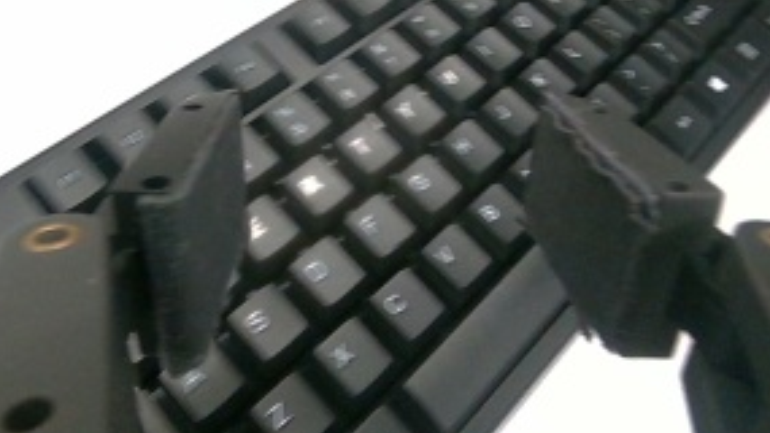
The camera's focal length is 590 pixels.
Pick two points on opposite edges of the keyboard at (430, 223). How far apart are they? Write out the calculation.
True size ≈ 13.1 cm
Endpoints: (299, 1), (528, 388)
Size in pixels = √((528 - 299)² + (388 - 1)²) = 450 px
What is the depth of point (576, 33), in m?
0.193
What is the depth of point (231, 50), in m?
0.174
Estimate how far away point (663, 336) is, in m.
0.084
